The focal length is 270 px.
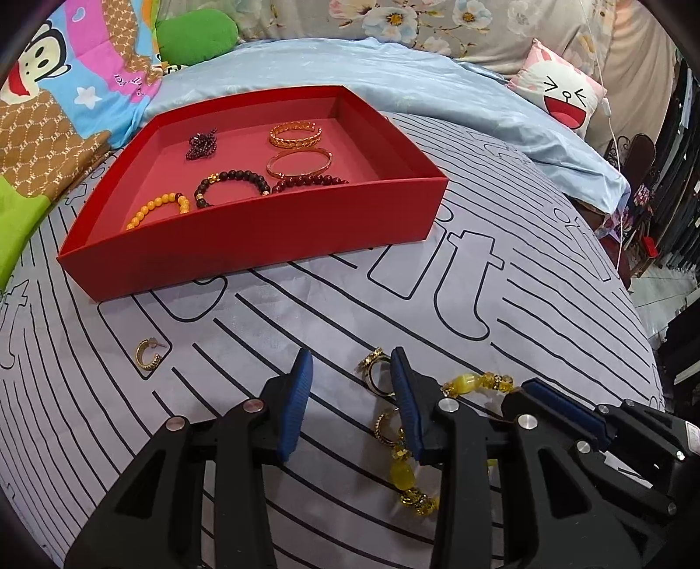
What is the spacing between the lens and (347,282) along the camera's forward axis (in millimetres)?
152

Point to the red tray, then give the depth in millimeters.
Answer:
(263, 245), 137 millimeters

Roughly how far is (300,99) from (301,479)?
0.353 metres

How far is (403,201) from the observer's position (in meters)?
0.140

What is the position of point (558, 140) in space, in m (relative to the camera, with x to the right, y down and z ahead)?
(0.428, -0.296, 0.367)

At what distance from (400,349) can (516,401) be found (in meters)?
0.062

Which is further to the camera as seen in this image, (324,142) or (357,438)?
(324,142)

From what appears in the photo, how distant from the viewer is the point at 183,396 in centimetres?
10.6

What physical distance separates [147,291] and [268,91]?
25.7cm

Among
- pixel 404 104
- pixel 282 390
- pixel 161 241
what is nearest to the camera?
pixel 282 390

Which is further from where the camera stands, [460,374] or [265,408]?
[460,374]

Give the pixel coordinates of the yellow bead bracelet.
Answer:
(405,475)

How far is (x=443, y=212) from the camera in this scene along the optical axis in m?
0.199

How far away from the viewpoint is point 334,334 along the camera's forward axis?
0.135 m

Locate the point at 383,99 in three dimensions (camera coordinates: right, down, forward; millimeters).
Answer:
(50, -274, 329)

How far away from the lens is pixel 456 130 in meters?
0.328

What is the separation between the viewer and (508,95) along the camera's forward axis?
0.588m

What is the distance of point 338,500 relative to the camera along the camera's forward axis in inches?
3.49

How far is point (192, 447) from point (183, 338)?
0.078 m

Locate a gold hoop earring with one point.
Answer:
(148, 355)
